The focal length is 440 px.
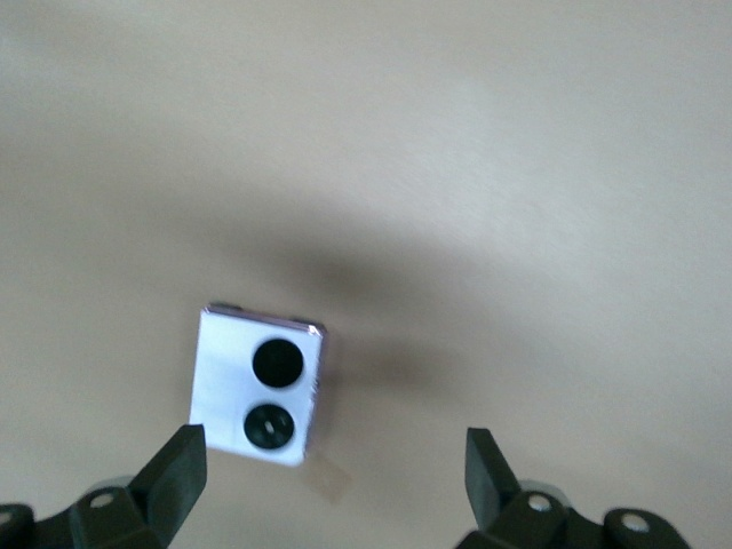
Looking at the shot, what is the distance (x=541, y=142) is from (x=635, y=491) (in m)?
0.211

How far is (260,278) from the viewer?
270mm

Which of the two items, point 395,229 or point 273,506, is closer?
point 395,229

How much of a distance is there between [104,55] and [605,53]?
289 mm

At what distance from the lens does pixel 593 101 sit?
0.779 ft

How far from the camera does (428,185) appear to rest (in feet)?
0.828

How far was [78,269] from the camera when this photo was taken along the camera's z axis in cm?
28.3

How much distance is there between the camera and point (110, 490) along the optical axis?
11.0cm

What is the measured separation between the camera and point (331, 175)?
0.847 ft

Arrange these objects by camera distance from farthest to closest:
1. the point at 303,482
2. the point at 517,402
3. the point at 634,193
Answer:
1. the point at 303,482
2. the point at 517,402
3. the point at 634,193

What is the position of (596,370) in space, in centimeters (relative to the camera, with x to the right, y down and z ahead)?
(13.1, 5.4, 25.3)

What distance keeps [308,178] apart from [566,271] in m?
0.157

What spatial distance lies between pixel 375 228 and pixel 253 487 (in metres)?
0.186

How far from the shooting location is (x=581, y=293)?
0.250 meters

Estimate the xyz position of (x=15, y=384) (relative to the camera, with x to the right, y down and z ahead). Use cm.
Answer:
(-24.1, 7.4, 29.9)

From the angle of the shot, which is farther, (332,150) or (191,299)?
(191,299)

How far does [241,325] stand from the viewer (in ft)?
0.841

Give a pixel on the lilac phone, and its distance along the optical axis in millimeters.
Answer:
[257, 383], 259 millimeters
